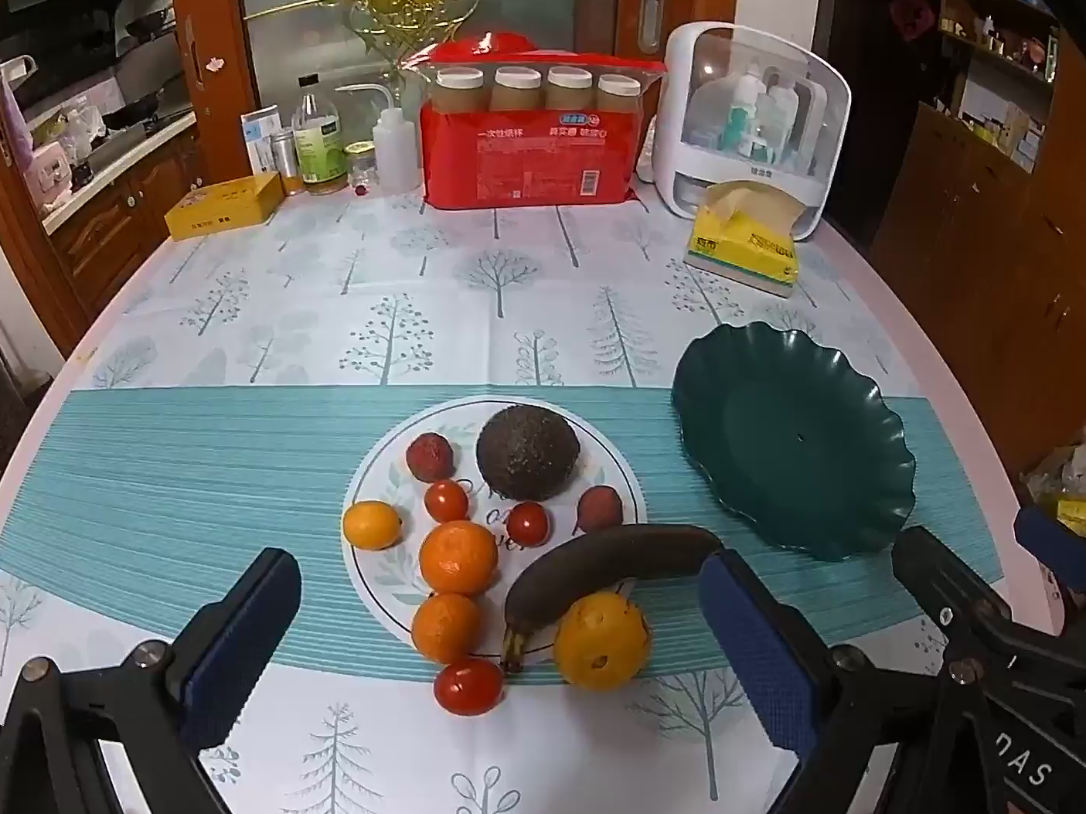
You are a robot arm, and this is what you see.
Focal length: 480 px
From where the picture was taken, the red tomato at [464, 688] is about 0.213m away.
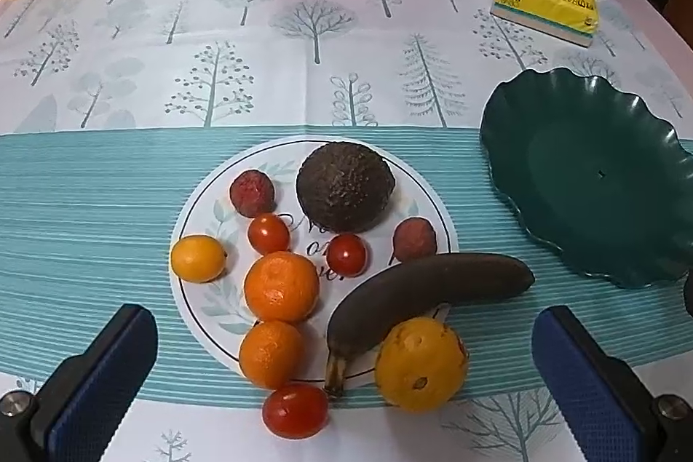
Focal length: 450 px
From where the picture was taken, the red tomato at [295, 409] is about 0.214m away.
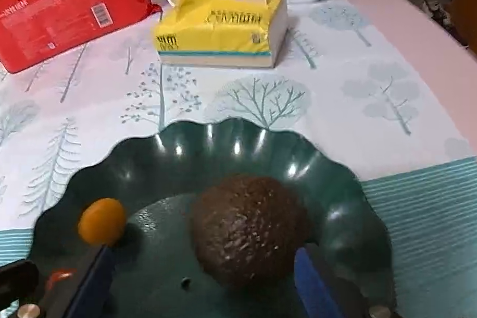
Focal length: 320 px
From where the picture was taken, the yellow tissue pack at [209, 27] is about 0.303m away.
